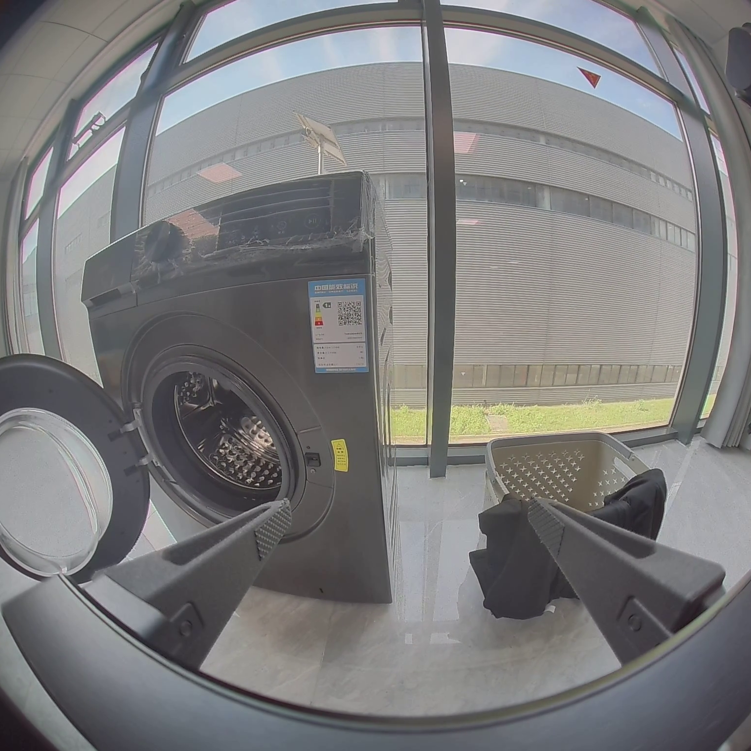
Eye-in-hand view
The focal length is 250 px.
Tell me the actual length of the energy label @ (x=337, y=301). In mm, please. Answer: 109 mm.
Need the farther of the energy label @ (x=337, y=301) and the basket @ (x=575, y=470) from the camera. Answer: The basket.
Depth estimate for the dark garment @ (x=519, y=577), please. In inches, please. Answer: 14.2 in.
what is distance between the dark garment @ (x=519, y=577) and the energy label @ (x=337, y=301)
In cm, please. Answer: 54.1 cm.
